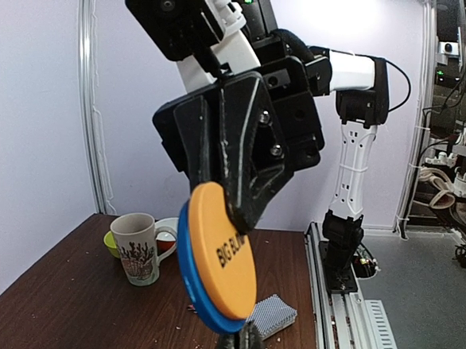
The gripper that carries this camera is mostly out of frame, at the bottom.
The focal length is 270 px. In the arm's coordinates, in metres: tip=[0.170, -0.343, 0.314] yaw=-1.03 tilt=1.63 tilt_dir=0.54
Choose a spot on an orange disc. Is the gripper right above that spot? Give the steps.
Orange disc: at (222, 250)
Where the gripper would land: (240, 335)
Gap right in the picture ≈ -0.005 m
Gap up in the picture ≈ 0.001 m
Picture right, in the arm's axes = (cos(yaw), sin(yaw)) = (cos(-1.03), sin(-1.03)) = (0.515, -0.857)
Picture up, in the arm's axes = (-sin(yaw), cos(yaw)) = (0.857, 0.515)
Move = gap right × picture right + gap up × picture up = -0.005 × (0.515, -0.857) + 0.001 × (0.857, 0.515) = (-0.002, 0.005) m
New position = tip + move = (0.170, -0.343) + (-0.002, 0.005) = (0.168, -0.338) m
Distance to move = √((-0.002)² + 0.005²) = 0.005 m
Lined up (within 0.02 m)? 0.005 < 0.02, so yes
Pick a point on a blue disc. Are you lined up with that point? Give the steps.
Blue disc: at (187, 266)
Where the gripper would land: (240, 335)
Gap right in the picture ≈ -0.014 m
Gap up in the picture ≈ -0.011 m (measured in the arm's xy plane; from this camera angle, the point appears above the landing spot)
Picture right, in the arm's axes = (cos(yaw), sin(yaw)) = (cos(-1.03), sin(-1.03)) = (0.515, -0.857)
Picture up, in the arm's axes = (-sin(yaw), cos(yaw)) = (0.857, 0.515)
Move = gap right × picture right + gap up × picture up = -0.014 × (0.515, -0.857) + (-0.011) × (0.857, 0.515) = (-0.017, 0.006) m
New position = tip + move = (0.170, -0.343) + (-0.017, 0.006) = (0.153, -0.337) m
Distance to move = √((-0.017)² + 0.006²) = 0.018 m
Lined up (within 0.02 m)? 0.018 < 0.02, so yes
